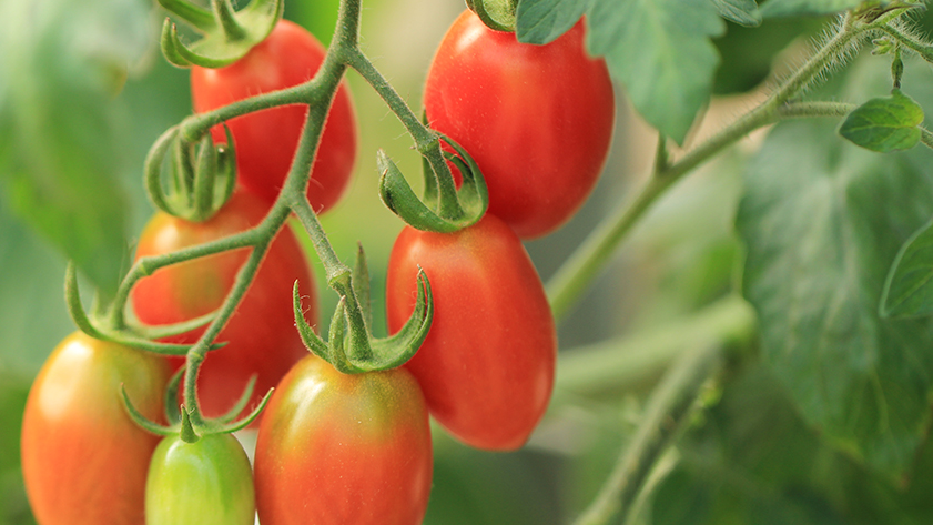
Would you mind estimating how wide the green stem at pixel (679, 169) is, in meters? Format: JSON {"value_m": 0.006}
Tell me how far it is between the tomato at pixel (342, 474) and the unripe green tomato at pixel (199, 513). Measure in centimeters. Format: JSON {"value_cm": 2.6}
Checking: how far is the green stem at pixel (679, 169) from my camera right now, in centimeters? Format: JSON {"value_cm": 31.1}
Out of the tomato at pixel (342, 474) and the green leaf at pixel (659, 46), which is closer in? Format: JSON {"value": "green leaf"}
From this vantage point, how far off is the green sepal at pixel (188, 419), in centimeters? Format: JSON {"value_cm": 25.1}
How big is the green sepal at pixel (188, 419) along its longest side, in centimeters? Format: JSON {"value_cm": 2.4}
